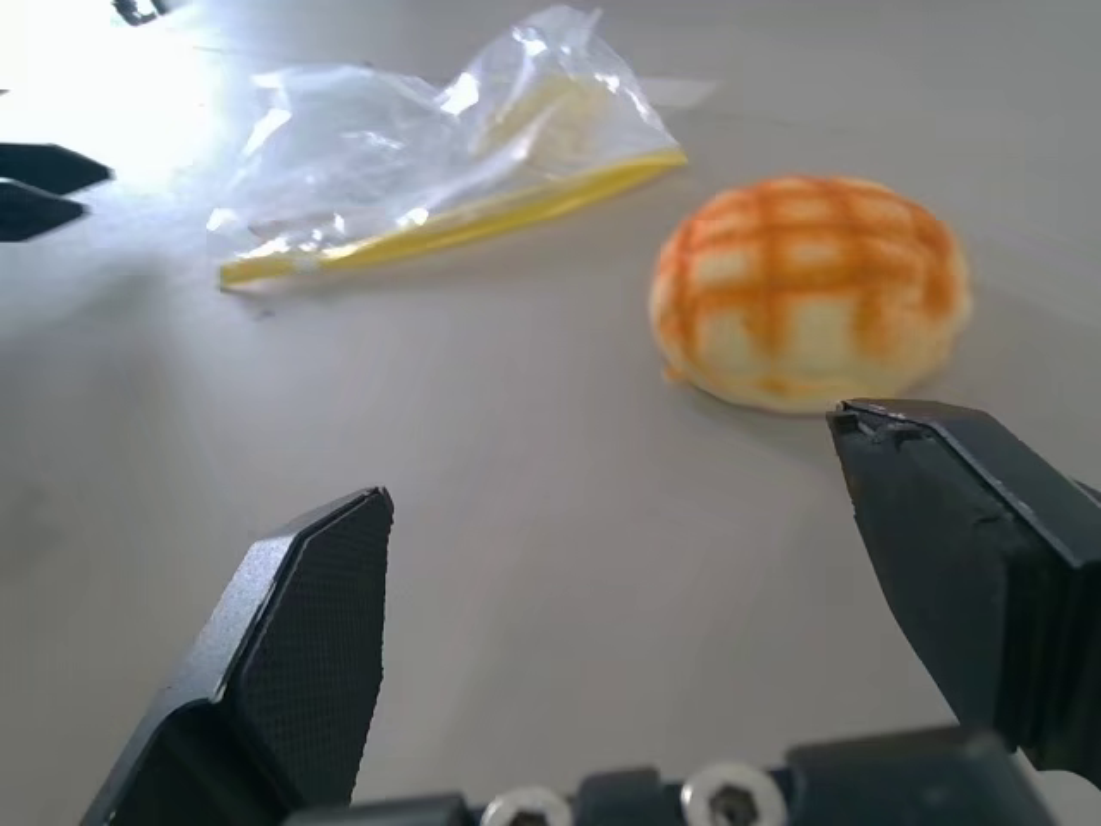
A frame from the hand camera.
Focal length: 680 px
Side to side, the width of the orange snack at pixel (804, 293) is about 3.5 in.
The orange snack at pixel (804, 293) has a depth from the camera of 7.1 in.
